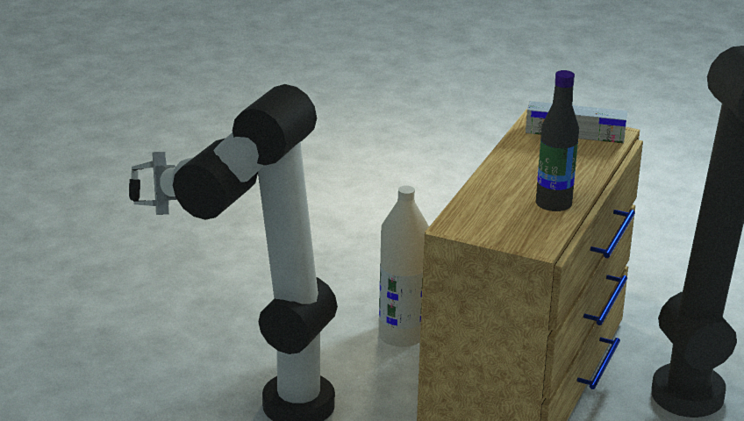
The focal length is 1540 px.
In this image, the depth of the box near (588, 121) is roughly two hundred seventy-two centimetres.
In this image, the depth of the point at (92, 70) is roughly three hundred ninety-five centimetres.
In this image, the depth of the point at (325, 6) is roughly four hundred thirty-six centimetres.
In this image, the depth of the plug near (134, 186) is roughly two hundred sixty-four centimetres.
